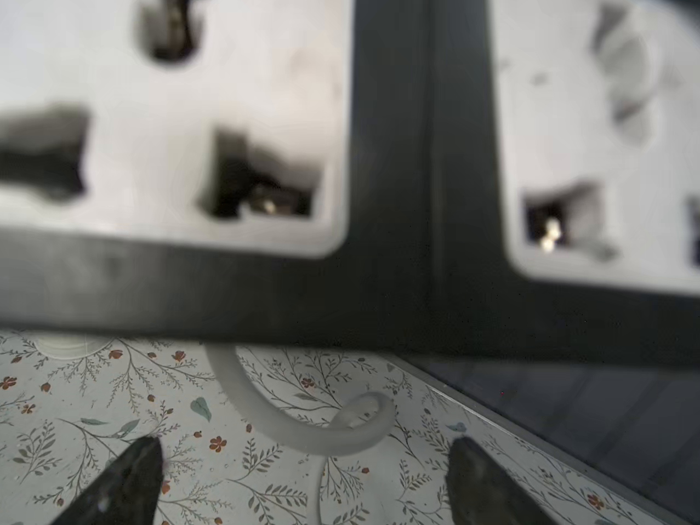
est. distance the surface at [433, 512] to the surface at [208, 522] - 9 inches
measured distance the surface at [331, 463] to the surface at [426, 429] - 5 inches
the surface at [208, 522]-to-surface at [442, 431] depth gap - 6 inches
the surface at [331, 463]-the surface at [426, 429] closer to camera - The surface at [331, 463]
